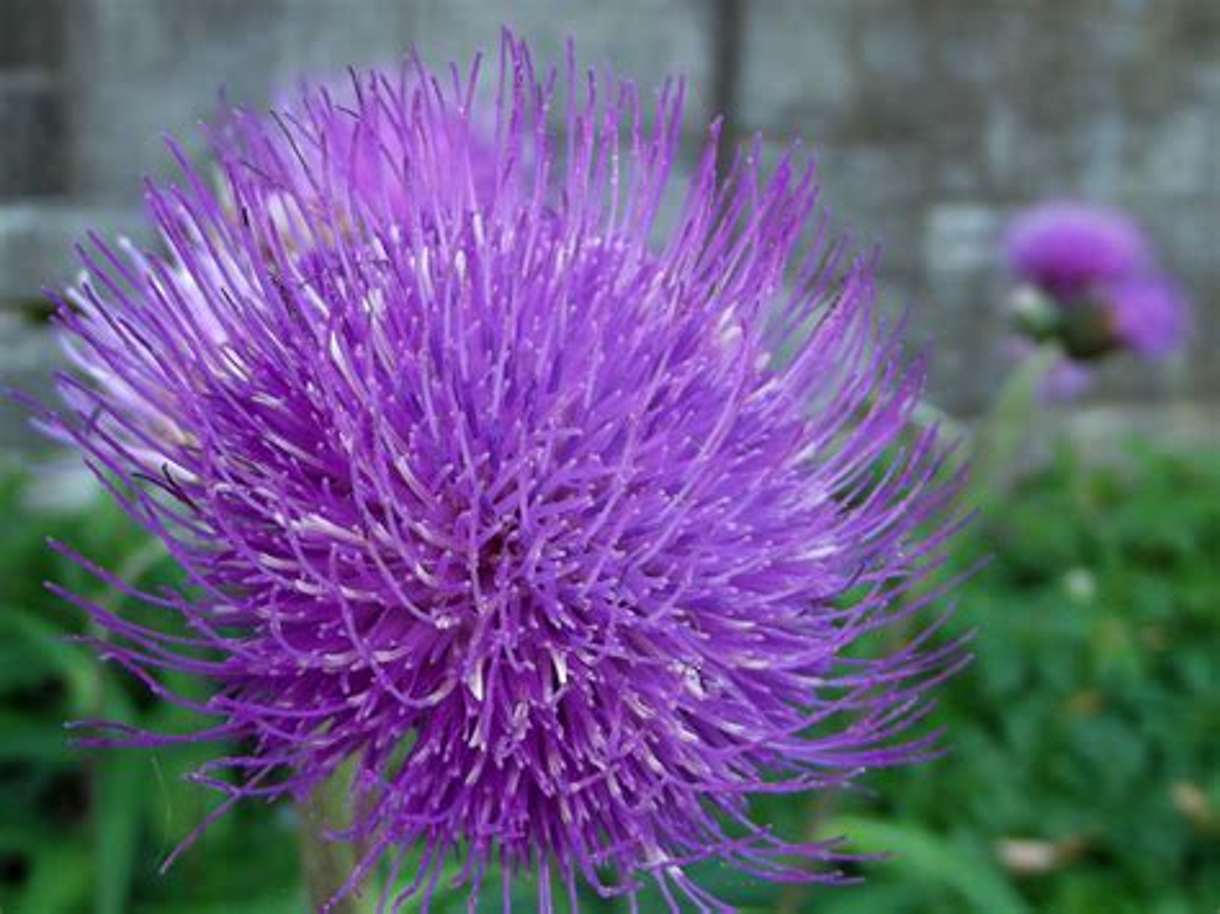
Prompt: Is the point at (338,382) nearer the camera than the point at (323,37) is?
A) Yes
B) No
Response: A) Yes

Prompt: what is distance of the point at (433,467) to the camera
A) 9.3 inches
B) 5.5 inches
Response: A) 9.3 inches

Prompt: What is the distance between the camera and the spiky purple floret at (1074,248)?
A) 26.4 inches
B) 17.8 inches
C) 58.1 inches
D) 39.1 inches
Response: B) 17.8 inches

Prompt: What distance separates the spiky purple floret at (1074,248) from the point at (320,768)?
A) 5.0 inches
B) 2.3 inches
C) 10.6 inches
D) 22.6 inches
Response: C) 10.6 inches

